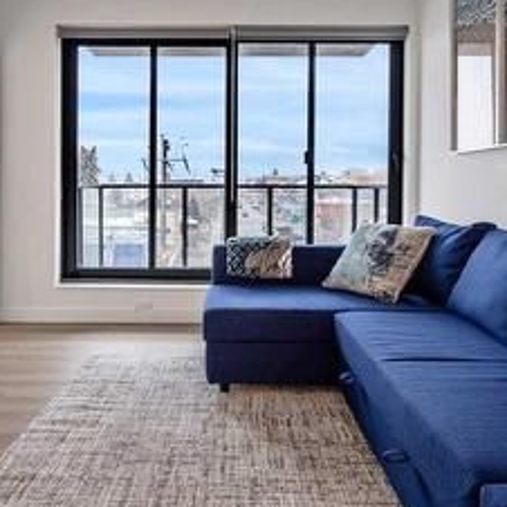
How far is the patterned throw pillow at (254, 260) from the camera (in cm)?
332.0
